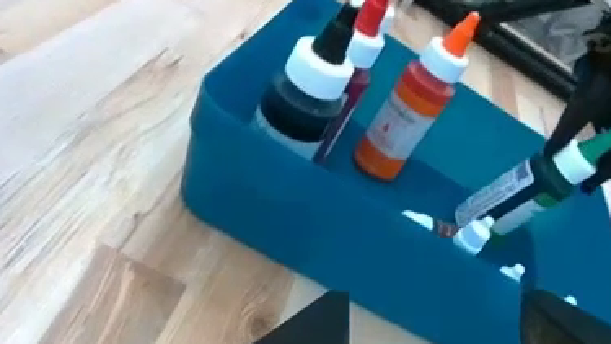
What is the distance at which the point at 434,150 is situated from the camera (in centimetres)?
40.6

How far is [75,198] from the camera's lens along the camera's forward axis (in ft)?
0.831

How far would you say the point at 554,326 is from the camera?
0.079 meters

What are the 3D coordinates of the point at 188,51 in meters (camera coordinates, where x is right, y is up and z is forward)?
(-0.076, 0.080, 0.380)

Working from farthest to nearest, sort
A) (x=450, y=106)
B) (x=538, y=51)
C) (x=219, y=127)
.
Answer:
(x=538, y=51) → (x=450, y=106) → (x=219, y=127)

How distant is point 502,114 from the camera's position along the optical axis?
1.237ft

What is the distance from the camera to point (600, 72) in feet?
0.929

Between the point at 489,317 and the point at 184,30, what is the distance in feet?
0.934

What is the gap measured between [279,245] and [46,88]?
144 mm

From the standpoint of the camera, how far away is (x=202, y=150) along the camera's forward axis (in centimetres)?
24.6

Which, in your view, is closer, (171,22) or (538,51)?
(171,22)

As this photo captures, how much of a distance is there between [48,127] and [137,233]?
0.071 meters

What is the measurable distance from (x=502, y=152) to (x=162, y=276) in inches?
10.54

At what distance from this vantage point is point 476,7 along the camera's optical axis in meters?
0.709

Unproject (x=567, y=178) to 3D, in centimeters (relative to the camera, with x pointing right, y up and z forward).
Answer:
(15.7, -0.3, 29.7)

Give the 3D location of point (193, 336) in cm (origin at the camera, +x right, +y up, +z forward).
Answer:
(-4.6, -6.9, 22.5)

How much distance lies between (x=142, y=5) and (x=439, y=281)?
0.282 metres

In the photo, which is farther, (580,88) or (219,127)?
(580,88)

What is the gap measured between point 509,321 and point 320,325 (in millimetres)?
194

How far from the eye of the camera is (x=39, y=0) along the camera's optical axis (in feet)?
1.140

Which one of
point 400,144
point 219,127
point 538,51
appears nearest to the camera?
point 219,127

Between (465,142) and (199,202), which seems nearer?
(199,202)

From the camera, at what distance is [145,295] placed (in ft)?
0.755
